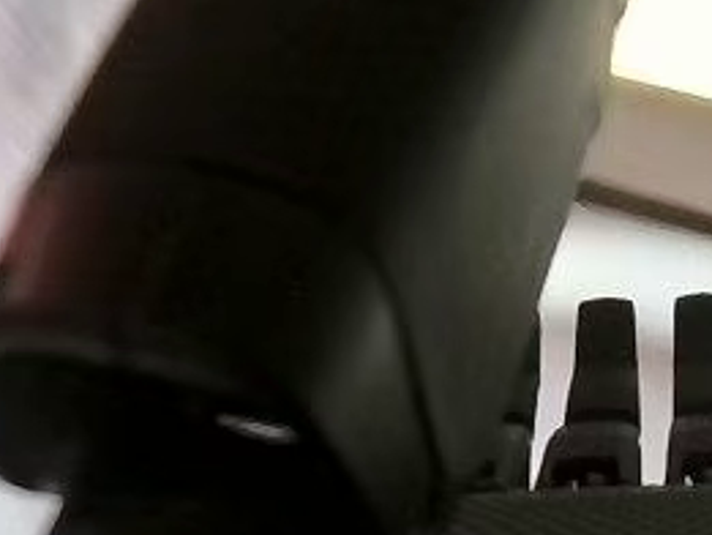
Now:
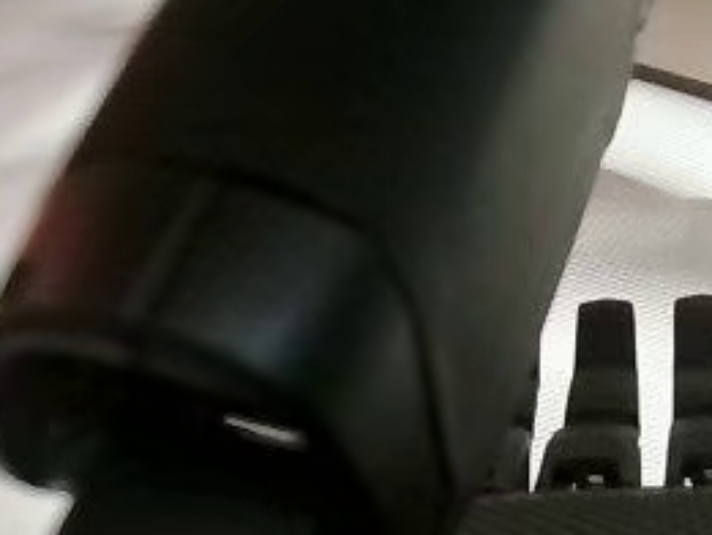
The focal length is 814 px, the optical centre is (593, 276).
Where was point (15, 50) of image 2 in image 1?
hidden
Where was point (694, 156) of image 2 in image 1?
out of view
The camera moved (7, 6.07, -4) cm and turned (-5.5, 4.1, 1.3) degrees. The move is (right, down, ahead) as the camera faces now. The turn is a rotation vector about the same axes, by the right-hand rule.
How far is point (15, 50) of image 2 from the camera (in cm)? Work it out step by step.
Match in image 1: hidden, so can't triangulate
Depth ≈ 48.0 cm
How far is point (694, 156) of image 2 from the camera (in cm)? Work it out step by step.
Match in image 1: out of view, so can't triangulate
Depth ≈ 43.9 cm
